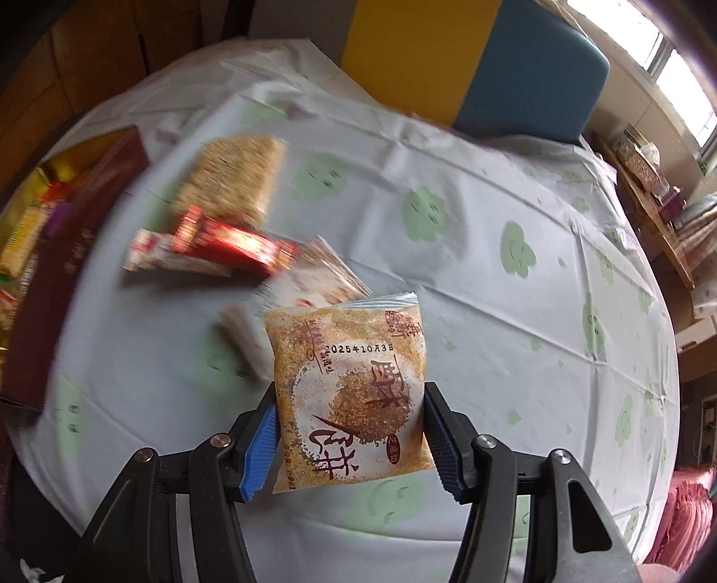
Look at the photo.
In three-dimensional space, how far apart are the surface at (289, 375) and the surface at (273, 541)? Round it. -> 0.11 meters
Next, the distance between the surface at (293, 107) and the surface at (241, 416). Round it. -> 0.32 meters
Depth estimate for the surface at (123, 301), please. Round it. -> 0.15 meters
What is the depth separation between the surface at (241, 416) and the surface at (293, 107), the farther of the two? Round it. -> 0.16 meters
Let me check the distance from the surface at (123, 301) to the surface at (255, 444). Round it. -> 0.16 meters
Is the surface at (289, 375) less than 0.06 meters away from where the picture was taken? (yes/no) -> No
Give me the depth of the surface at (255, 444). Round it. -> 0.07 meters
